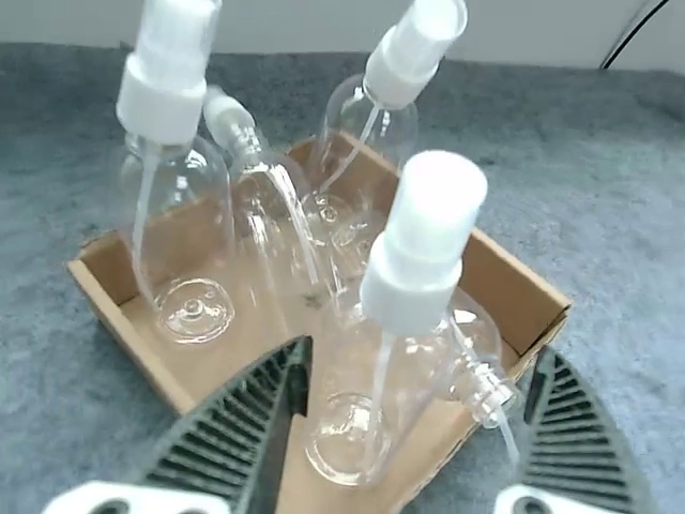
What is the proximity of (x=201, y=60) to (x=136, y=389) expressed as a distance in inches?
5.46

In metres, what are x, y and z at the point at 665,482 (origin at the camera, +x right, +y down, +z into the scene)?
(0.139, 0.101, 0.215)

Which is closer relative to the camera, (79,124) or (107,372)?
(107,372)

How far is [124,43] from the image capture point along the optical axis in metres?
0.36

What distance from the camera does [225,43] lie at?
0.37 metres

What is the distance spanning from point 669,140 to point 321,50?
29.5 cm

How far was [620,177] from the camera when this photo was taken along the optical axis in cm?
35.5

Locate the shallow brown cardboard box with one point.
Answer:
(107,284)

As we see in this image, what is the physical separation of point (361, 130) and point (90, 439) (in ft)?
0.55

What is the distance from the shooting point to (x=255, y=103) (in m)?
0.34

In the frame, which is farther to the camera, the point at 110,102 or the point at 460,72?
the point at 460,72

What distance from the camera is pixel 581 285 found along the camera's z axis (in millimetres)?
283

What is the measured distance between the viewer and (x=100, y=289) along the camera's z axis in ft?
0.61

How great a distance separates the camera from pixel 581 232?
311mm

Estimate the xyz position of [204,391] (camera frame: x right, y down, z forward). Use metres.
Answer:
(-0.065, 0.058, 0.209)

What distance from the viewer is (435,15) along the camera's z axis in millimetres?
171

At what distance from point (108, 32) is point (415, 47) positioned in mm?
280

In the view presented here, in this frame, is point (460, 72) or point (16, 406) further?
point (460, 72)
